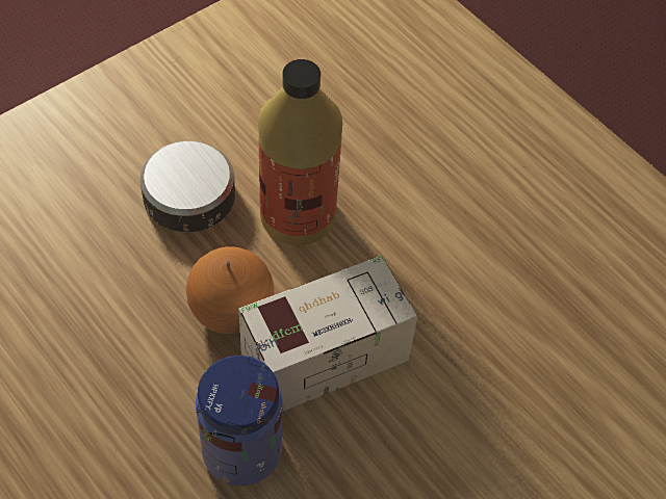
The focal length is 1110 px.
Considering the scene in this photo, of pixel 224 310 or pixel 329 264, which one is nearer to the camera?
pixel 224 310

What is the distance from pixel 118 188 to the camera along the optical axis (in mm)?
1035

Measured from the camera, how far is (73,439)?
0.896 meters

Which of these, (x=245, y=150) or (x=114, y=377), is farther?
(x=245, y=150)

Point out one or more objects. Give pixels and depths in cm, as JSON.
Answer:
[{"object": "can", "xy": [187, 186], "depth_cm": 99.6}, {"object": "box", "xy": [330, 331], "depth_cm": 87.3}, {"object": "bottle", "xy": [299, 157], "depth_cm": 90.1}, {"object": "jar", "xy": [239, 420], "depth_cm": 79.1}]

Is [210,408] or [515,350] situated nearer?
[210,408]

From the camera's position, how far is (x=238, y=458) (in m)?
0.829

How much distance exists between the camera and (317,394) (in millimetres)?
920

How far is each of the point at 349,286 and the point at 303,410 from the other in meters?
0.112

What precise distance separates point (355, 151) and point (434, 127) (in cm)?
8.5

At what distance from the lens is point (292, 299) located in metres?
0.887

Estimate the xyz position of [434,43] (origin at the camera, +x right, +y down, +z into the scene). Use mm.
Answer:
(106, -215, 1154)

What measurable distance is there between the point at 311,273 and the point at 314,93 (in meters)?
0.189

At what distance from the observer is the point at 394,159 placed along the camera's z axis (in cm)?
106.7

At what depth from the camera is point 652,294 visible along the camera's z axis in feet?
3.265

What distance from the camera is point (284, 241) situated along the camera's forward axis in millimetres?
1007

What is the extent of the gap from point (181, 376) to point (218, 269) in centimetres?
9.8

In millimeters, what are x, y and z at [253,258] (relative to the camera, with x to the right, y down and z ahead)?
(-67, 7, 927)
